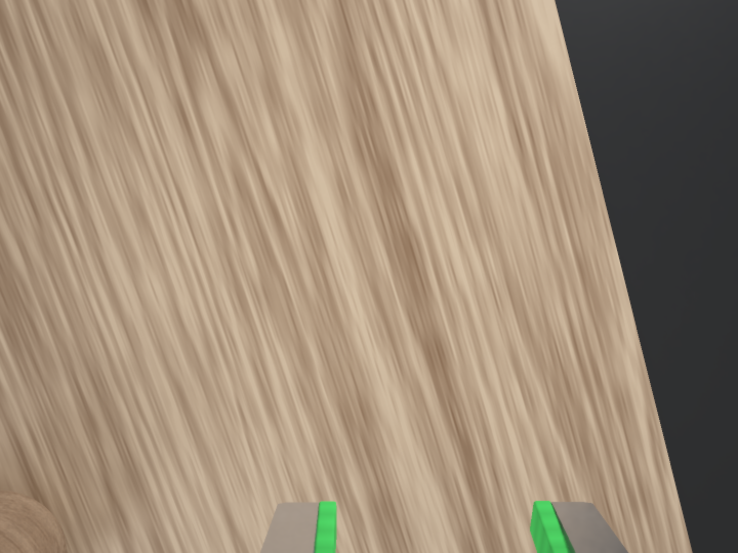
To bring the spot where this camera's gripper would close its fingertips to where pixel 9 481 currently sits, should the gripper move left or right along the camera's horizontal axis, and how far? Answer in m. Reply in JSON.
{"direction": "left", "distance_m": 0.111}

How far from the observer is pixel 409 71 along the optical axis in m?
0.155

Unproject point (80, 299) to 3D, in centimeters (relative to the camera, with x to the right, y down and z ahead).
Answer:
(-7.9, 0.6, 16.0)

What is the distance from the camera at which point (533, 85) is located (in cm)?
15.6

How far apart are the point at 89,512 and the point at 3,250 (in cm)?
7.8

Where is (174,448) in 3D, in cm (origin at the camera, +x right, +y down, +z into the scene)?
(-5.5, 4.9, 16.7)

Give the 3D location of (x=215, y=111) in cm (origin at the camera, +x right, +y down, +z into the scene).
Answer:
(-4.0, -4.3, 15.5)

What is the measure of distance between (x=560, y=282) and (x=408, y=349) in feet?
0.152

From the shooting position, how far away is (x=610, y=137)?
0.523 feet

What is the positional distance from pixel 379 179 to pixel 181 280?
0.198 feet

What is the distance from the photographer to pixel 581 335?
0.166 m

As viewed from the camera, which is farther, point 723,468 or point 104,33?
point 723,468

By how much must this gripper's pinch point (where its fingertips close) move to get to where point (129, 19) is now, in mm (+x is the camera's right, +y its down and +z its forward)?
(-71, -100, 67)

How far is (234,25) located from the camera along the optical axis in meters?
0.152

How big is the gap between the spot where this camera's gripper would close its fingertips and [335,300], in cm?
8.6

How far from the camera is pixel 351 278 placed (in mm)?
162

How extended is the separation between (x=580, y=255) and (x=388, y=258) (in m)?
0.053

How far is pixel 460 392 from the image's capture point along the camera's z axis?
0.549ft

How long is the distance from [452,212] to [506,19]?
0.052 meters

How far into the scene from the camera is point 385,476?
0.170 meters

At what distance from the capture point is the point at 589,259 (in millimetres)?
163

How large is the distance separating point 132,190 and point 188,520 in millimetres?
95

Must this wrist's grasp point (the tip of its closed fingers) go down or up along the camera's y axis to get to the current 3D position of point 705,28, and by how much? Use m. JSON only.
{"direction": "up", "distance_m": 0.100}
